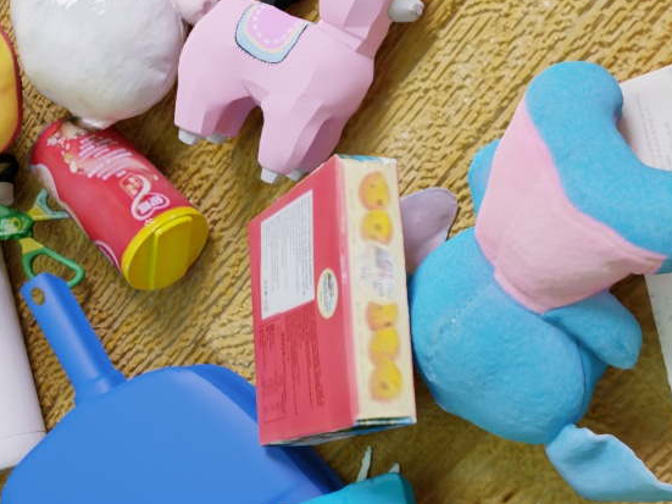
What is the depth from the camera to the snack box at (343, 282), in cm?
63.8
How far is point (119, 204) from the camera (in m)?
0.73
